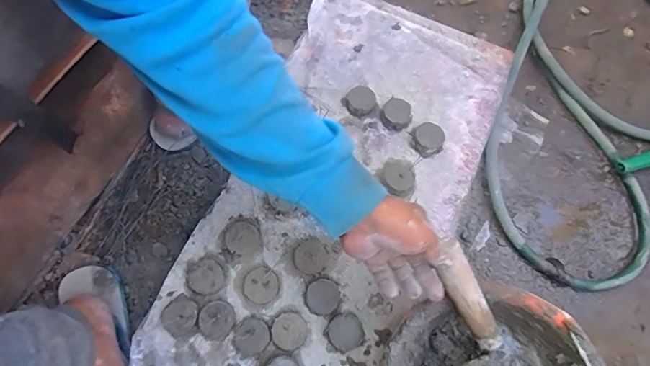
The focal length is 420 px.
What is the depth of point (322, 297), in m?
0.53
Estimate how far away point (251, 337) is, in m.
0.50
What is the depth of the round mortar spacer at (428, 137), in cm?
61.8
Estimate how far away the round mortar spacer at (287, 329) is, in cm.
52.0
